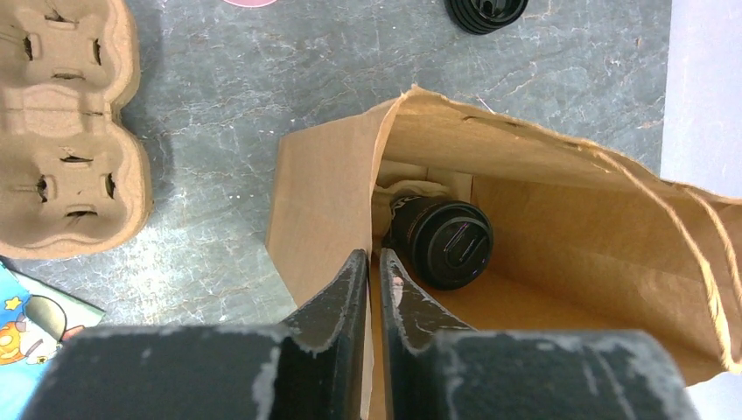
Along the gripper's forward direction, how far do the fingertips have left to the brown paper bag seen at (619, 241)?
[1] 0.058 meters
[2] 0.086 meters
[2] 0.086 meters

Work out how far left or right the brown paper bag is from the claw.
[1] right: 0.192 meters
[2] left: 0.192 meters
[1] right: 0.192 meters

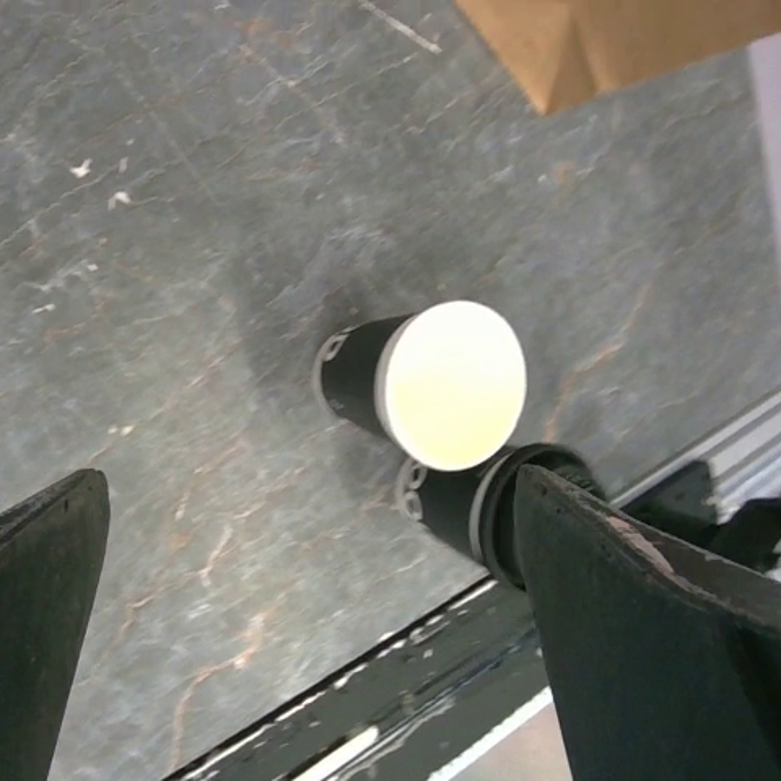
Along the gripper's forward direction, how far do the fingertips have left to the brown paper bag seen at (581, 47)?
[1] 0.674 meters
[2] 0.129 meters
[3] 0.389 meters
[4] 0.224 meters
[3] 0.389 meters

Work out how far left or right the brown paper bag is from the claw.
[1] right: 0.180 meters
[2] left: 0.180 meters
[1] right: 0.180 meters

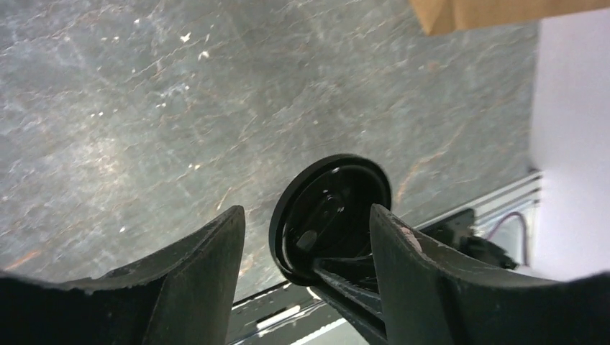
Along the gripper's forward direction, how far do the fingertips have left to the brown paper bag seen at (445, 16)?
[1] 0.345 meters
[2] 0.115 meters
[3] 0.200 meters
[4] 0.067 meters
[1] 0.345 meters

Work out how far left or right the brown paper bag is from the claw.
[1] left: 0.187 meters
[2] right: 0.187 meters
[2] right: 0.187 meters

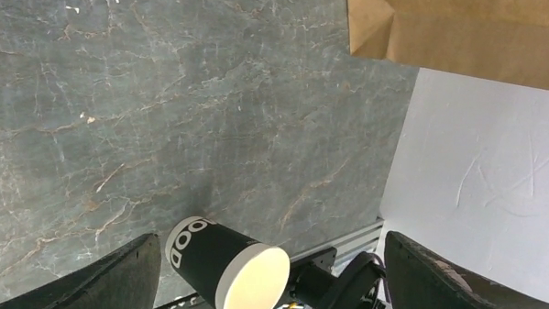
Along the gripper's forward direction, how far do the fingertips have left to the brown paper bag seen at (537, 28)?
[1] 0.309 meters
[2] 1.208 meters
[3] 2.388 meters
[4] 0.611 meters
[1] 0.309 meters

Work out how far left or right the brown paper bag is from the claw.
[1] left: 0.278 meters
[2] right: 0.278 meters
[2] right: 0.278 meters

